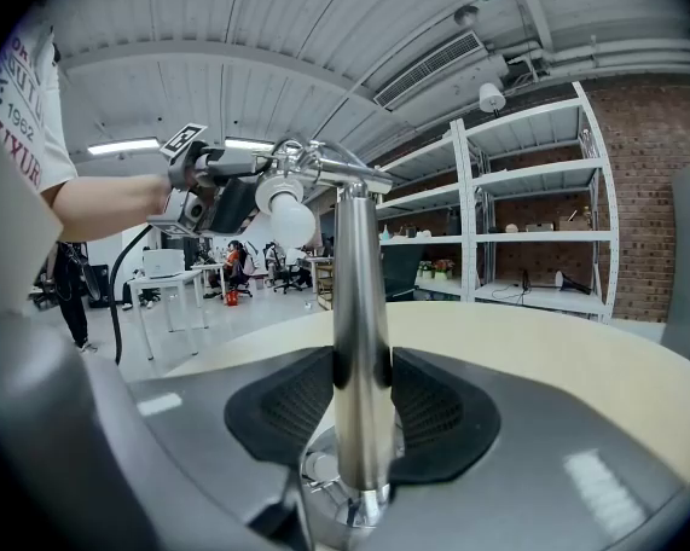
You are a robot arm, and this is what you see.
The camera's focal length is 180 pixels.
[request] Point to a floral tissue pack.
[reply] No floral tissue pack in view, so I can't say.
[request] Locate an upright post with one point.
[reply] (363,317)
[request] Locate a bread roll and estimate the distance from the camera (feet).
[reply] I don't see a bread roll.
